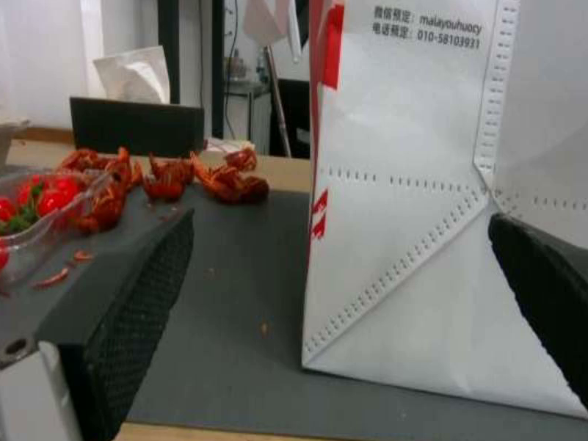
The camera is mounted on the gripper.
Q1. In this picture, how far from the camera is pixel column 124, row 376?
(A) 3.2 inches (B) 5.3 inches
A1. A

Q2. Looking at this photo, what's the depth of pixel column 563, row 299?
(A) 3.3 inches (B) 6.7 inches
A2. A

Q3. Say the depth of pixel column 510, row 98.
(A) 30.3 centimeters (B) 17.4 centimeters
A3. B

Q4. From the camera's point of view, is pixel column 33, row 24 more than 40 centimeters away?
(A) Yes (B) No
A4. A

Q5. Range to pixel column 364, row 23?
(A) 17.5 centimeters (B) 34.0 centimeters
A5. A

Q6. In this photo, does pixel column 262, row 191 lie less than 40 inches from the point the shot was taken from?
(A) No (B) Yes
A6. B

